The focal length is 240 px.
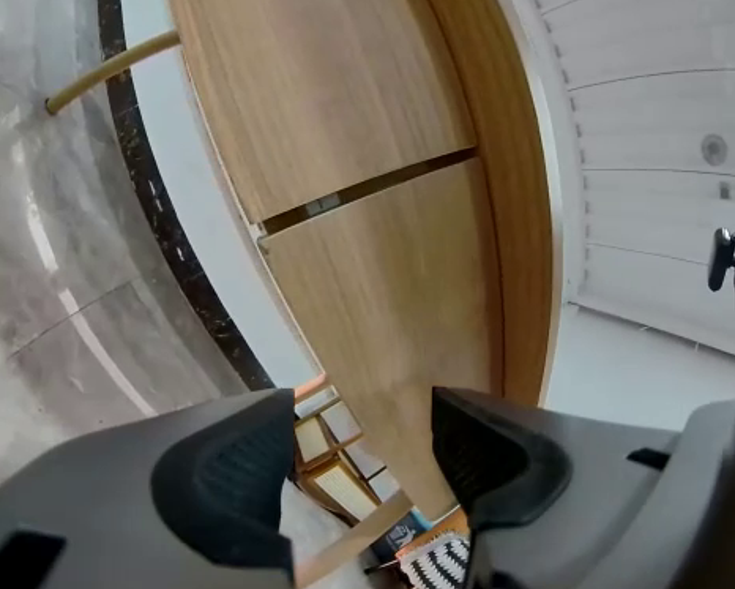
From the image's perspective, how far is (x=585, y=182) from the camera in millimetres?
1691

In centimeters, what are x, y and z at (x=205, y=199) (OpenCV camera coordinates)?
(-58.1, -32.7, 72.2)

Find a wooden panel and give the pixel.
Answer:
(338, 81)

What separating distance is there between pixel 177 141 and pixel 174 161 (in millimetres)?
78

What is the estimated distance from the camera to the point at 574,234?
1.984 meters

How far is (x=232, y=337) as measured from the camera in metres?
0.848

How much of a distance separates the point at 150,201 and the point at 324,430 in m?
1.015

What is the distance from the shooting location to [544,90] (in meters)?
1.464

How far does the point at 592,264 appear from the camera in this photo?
6.624ft

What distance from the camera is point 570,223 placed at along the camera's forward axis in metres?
1.964

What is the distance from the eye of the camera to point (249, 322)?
89.8 cm

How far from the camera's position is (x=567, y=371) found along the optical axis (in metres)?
2.021

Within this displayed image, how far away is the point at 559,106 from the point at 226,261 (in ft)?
9.562

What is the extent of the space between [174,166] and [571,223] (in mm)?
3099

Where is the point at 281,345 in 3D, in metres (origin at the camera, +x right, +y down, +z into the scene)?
(-0.365, 0.219, 0.990)
